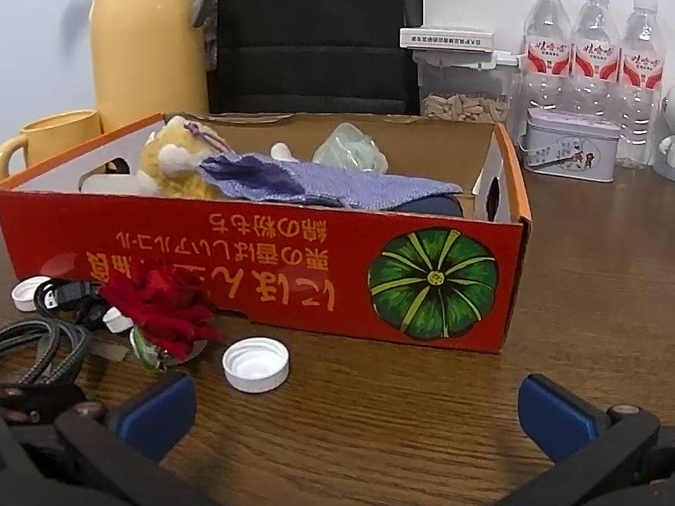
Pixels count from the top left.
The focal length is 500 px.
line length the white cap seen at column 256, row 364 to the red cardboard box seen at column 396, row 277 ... 0.075 metres.
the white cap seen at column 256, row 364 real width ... 0.030 metres.
